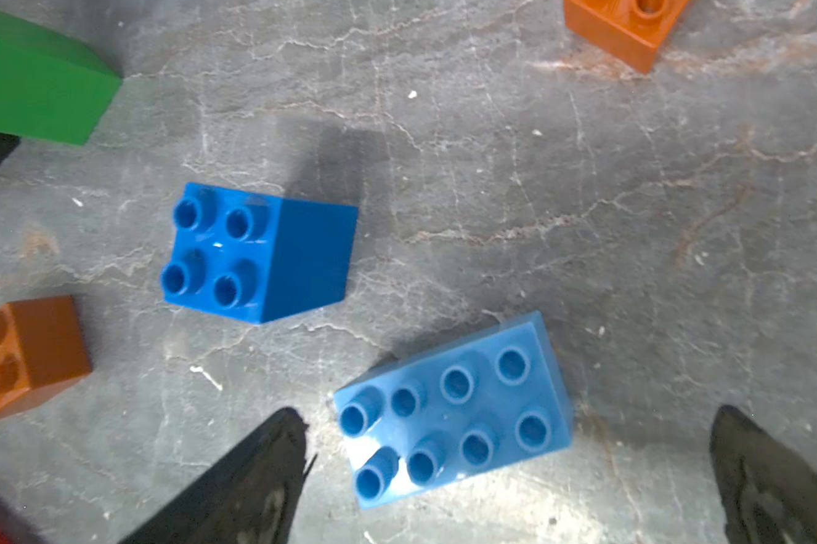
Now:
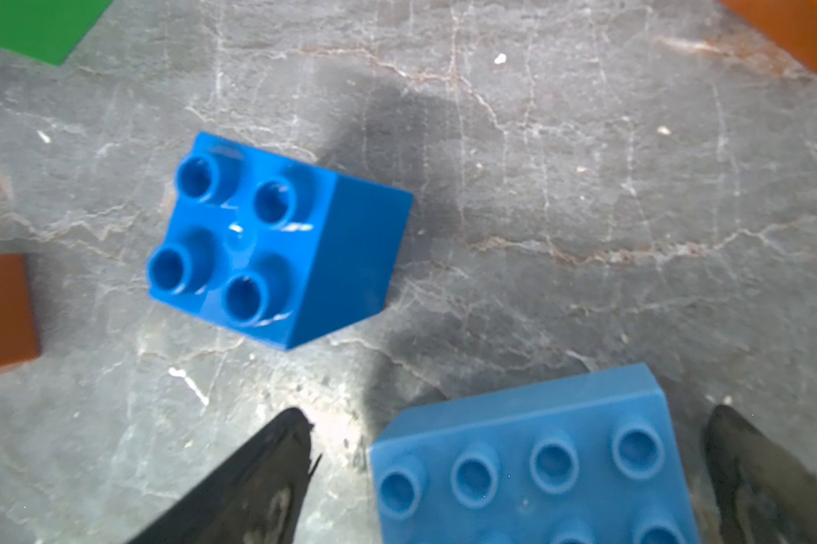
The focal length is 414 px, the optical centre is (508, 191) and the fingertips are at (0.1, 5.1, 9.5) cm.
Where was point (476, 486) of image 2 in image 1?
[407, 408]
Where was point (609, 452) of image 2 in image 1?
[493, 369]
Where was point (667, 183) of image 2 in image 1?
[543, 172]
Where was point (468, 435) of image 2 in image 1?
[399, 374]
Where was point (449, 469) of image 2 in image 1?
[387, 399]
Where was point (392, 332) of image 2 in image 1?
[353, 314]
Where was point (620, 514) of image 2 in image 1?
[505, 413]
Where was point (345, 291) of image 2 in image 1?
[305, 281]
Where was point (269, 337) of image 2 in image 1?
[247, 316]
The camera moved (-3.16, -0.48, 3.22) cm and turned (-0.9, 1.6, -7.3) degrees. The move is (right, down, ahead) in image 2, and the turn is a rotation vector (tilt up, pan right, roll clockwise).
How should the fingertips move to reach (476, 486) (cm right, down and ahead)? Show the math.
Match in image 1: (407, 408)
Lens distortion: small
Corrected for the turn = (407, 408) rotated by (0.9, -1.6, 7.3) degrees = (369, 386)
Parallax in x = 369 - 476 = -107 px
Pixels from centre = 369 - 508 = -139 px
Depth = (focal length * move right - pixels from centre * move ahead) / parallax = (414 * (-3.16) - (-139) * 3.22) / (-107) = (-1308.24 - (-447.58)) / (-107) = -860.66 / (-107) = 8.0 cm
Right of the camera ~ -0.6 cm
Down from the camera ~ 5.4 cm
From the fingertips = (right, down, depth) - fingertips = (-0.6, 5.4, 8.0) - (0.1, 5.1, 9.5) = (-0.7, 0.3, -1.5) cm
Would closing now pinch that exact spot? yes
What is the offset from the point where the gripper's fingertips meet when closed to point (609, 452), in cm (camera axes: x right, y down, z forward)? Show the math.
Match in image 1: (493, 369)
Lens distortion: small
Corrected for the turn = (493, 369) rotated by (0.9, -1.6, 7.3) degrees = (460, 358)
Parallax in x = 460 - 609 = -149 px
Pixels from centre = 460 - 508 = -48 px
Depth = (focal length * move right - pixels from centre * move ahead) / parallax = (414 * (-3.16) - (-48) * 3.22) / (-149) = (-1308.24 - (-154.56)) / (-149) = -1153.68 / (-149) = 7.7 cm
Right of the camera ~ 1.9 cm
Down from the camera ~ 4.5 cm
From the fingertips = (right, down, depth) - fingertips = (1.9, 4.5, 7.7) - (0.1, 5.1, 9.5) = (1.8, -0.6, -1.8) cm
Would closing now pinch that exact spot? maybe
